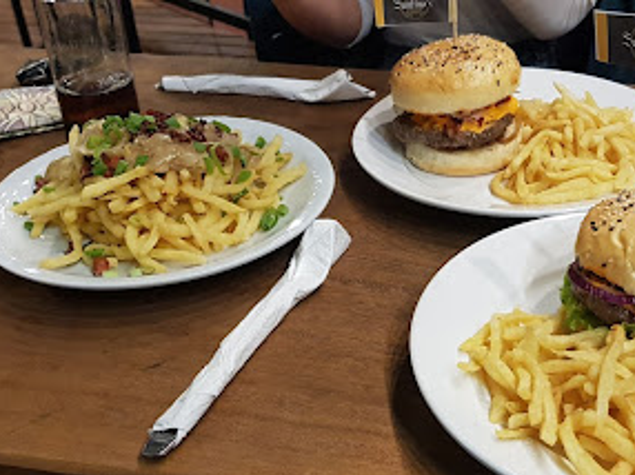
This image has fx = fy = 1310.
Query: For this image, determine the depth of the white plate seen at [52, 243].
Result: 87.2 cm.
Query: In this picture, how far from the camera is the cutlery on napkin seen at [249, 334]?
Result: 76.4 cm.
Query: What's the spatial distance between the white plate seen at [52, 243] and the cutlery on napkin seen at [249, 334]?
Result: 19.2 cm.
